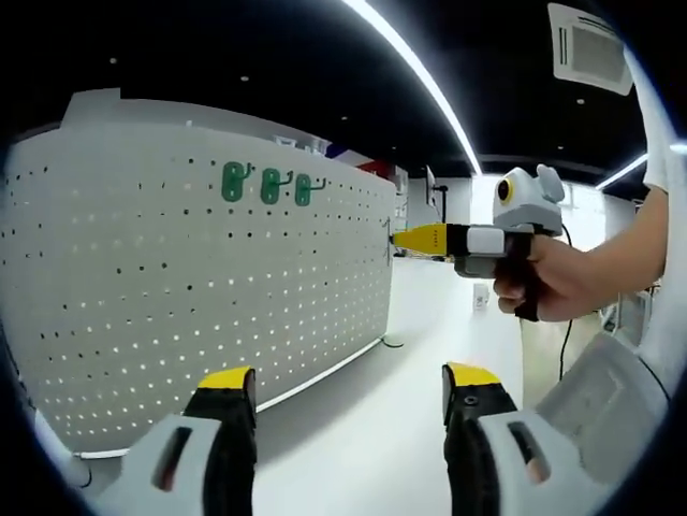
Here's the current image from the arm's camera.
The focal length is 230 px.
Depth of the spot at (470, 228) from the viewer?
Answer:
16.5 centimetres
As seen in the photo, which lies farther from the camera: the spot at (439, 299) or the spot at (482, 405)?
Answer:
The spot at (439, 299)
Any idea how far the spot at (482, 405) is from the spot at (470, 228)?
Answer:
14.0 centimetres
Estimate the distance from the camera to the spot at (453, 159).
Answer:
427.5 centimetres
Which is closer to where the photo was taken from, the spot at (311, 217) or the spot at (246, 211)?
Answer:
The spot at (246, 211)
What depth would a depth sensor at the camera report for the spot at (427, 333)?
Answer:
56.2 centimetres
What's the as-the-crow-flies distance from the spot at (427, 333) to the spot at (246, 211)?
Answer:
52.7 centimetres
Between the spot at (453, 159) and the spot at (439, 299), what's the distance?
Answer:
464.4 centimetres
